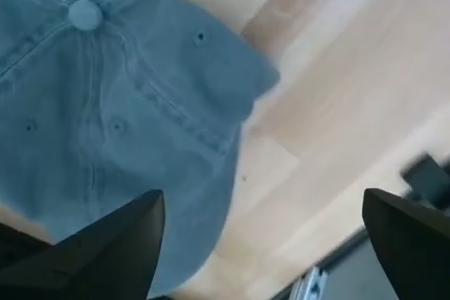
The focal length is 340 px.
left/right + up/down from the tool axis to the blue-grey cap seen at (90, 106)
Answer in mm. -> 82 to the left, then 12 up
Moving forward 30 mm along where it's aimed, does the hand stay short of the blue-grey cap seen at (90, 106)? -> yep
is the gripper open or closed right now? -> it's open, with a wide gap between the two dark fingers.
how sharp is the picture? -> it's a bit soft and blurry, especially around the dark object on the right.
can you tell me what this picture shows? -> a blue-grey baseball cap lies on a light wooden surface, with two dark gripper fingers at the bottom corners and some blurry dark and metallic items at the lower right.
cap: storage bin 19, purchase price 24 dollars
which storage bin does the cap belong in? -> the cap belongs in storage bin 19.
